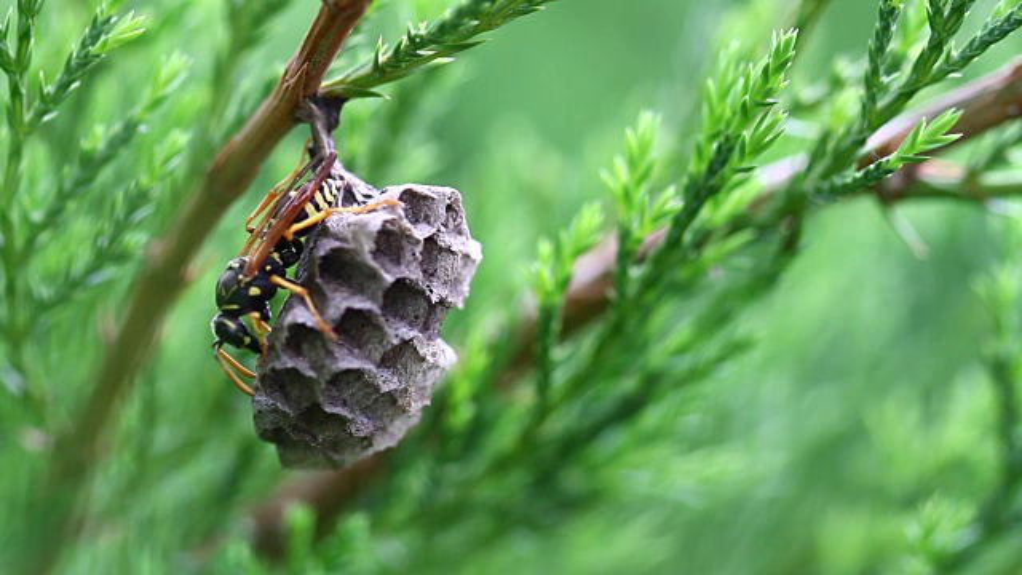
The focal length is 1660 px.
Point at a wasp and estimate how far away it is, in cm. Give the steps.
Pixel: (278, 259)
Edge pixels: (221, 364), (336, 154)
Size in pixels = √((336 − 221)² + (364 − 154)²) = 239 px
Real size ≈ 1.7 cm
Distance from the camera = focal length × real size / size in pixels = 1660 × 1.7 / 239 = 11.8 cm
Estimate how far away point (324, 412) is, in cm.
11.8
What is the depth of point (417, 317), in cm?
11.8
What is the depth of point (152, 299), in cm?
14.0
